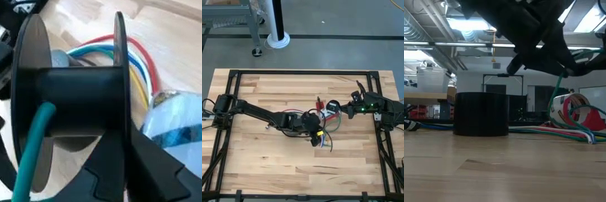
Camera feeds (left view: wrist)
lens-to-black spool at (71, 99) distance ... 4 in
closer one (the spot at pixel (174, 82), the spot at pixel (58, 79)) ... The spot at pixel (58, 79)
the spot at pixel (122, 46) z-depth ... 4 in
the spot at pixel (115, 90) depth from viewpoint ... 4 in
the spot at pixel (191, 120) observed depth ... 7 in
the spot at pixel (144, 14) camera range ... 15 in
